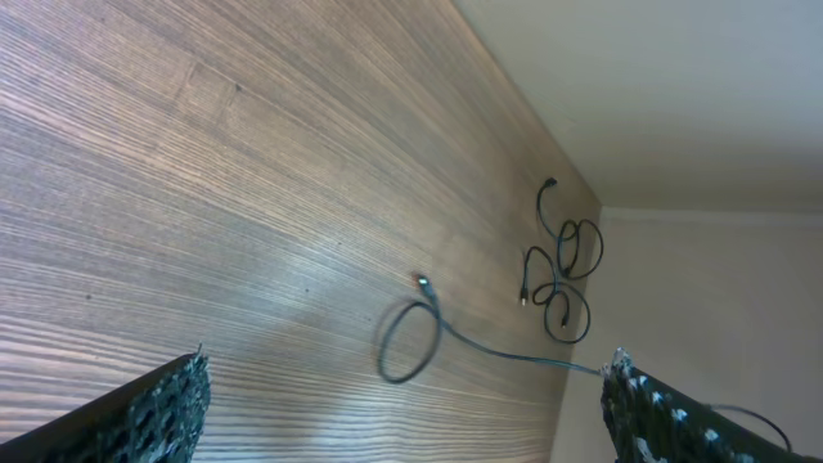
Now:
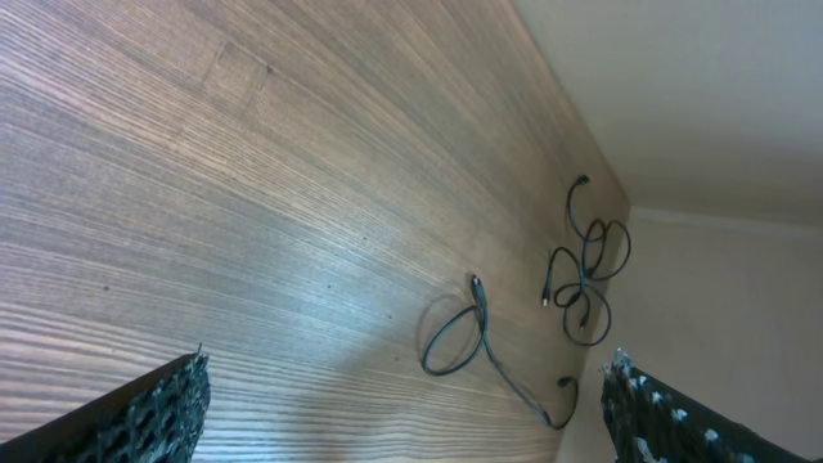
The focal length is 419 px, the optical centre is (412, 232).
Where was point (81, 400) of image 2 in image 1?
[68, 407]
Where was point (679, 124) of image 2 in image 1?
[633, 123]
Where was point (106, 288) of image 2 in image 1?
[88, 297]
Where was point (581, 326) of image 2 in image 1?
[563, 324]
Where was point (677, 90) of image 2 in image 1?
[626, 91]
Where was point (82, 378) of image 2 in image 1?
[68, 386]
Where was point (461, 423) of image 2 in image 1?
[448, 425]
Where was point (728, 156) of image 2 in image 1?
[681, 150]
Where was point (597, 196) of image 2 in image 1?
[566, 197]
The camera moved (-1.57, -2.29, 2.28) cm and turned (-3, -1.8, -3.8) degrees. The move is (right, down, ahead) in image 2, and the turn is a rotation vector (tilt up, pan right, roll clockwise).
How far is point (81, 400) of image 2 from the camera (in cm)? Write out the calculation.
In image 1: (68, 407)
Lens distortion: small
Without the rotation = (68, 407) rotated by (3, 1.8, 3.8) degrees = (86, 356)
Parallax in y = 356 − 400 = -44 px
Pixels from centre = 356 − 232 = 124 px
Depth = (focal length × move down − pixels from centre × move ahead) / parallax = (419 × (-2.29) − 124 × 2.28) / (-44) = (-959.51 − 282.72) / (-44) = -1242.23 / (-44) = 28.2 cm
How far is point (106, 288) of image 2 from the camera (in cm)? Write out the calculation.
In image 1: (88, 297)
Lens distortion: small
Without the rotation = (88, 297) rotated by (3, 1.8, 3.8) degrees = (107, 253)
Parallax in y = 253 − 288 = -35 px
Pixels from centre = 253 − 232 = 21 px
Depth = (focal length × move down − pixels from centre × move ahead) / parallax = (419 × (-2.29) − 21 × 2.28) / (-35) = (-959.51 − 47.88) / (-35) = -1007.39 / (-35) = 28.8 cm
